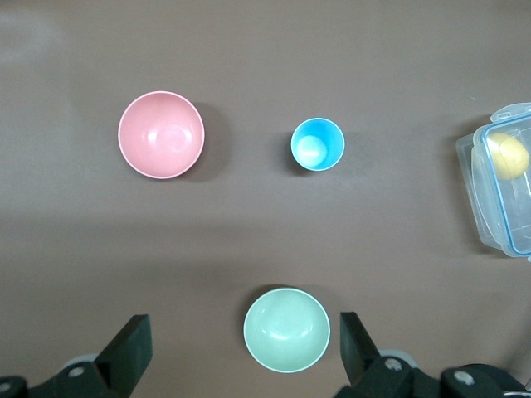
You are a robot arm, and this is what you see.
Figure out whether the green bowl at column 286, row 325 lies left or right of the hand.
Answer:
right
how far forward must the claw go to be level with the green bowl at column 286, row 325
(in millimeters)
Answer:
358
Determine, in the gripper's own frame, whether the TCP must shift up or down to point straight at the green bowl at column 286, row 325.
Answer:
down
